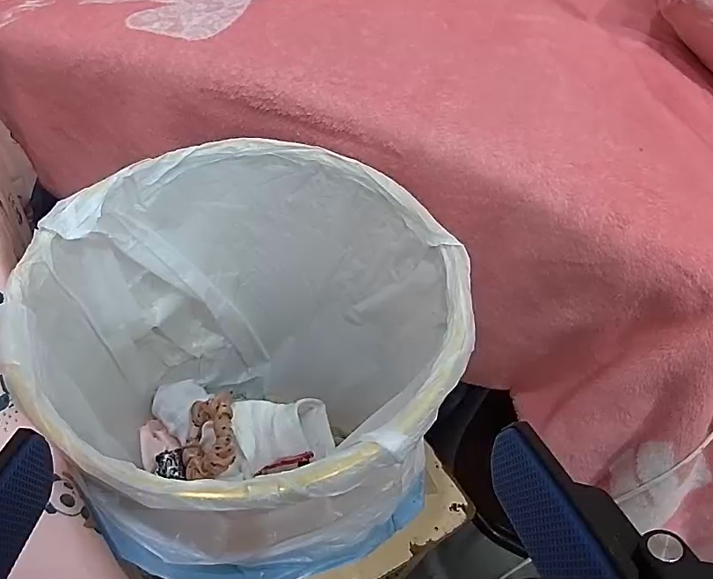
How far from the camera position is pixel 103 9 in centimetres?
45.8

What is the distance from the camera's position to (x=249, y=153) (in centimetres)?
35.1

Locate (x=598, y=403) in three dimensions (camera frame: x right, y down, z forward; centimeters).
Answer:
(17.9, 8.2, 36.7)

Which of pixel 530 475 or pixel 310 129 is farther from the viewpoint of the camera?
pixel 310 129

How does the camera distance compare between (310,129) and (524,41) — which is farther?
(524,41)

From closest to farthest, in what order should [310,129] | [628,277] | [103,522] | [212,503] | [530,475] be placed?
[530,475] < [212,503] < [103,522] < [628,277] < [310,129]

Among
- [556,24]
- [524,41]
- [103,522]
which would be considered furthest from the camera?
[556,24]

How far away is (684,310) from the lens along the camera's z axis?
0.997 feet

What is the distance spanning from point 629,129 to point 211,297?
0.35 meters

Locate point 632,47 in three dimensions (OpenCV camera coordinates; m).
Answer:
(0.301, -0.250, 0.484)

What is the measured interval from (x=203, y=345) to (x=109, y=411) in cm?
11.4

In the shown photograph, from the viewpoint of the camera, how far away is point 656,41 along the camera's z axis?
0.51 m

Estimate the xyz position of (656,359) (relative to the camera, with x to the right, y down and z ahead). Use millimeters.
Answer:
(203, 46, 324)

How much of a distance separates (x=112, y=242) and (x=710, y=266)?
37.9 centimetres

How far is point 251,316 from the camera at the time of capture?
45.2cm

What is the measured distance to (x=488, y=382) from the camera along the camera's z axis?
44.7cm

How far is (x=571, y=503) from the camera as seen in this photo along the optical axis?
0.279 ft

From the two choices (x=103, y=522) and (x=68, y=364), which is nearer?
(x=103, y=522)

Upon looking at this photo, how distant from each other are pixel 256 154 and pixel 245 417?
0.20 meters

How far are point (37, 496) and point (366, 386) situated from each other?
33.5cm

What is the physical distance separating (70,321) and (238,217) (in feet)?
0.47

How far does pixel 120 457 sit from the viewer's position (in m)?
0.34

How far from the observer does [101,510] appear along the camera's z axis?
20.7cm
